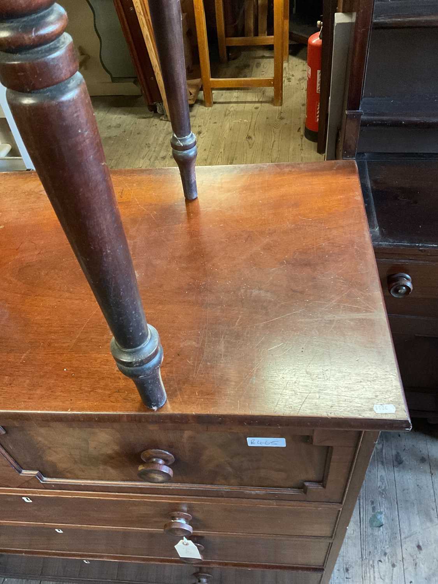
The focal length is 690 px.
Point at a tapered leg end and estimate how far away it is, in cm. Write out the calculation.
Location: (143, 368)
Endpoints: (136, 347), (157, 408)
Apparent span = sqrt((157 - 136)^2 + (408 - 347)^2) = 65 px
Real span ≈ 7.5 cm
Distance = focal length * real span / apparent span = 690 * 7.5 / 65 = 79.6 cm
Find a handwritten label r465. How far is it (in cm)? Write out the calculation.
Location: (267, 442)
Endpoints: (246, 441), (285, 442)
Apparent span = sqrt((285 - 246)^2 + (442 - 441)^2) = 39 px
Real span ≈ 5.5 cm
Distance = focal length * real span / apparent span = 690 * 5.5 / 39 = 97.3 cm
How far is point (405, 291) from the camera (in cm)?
128.1
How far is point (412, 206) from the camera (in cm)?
128.5
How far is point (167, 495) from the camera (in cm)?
109.3
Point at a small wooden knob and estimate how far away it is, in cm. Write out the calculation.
Location: (156, 466)
Endpoints: (141, 479), (170, 453)
Apparent span = sqrt((170 - 141)^2 + (479 - 453)^2) = 39 px
Real span ≈ 5.6 cm
Distance = focal length * real span / apparent span = 690 * 5.6 / 39 = 99.1 cm
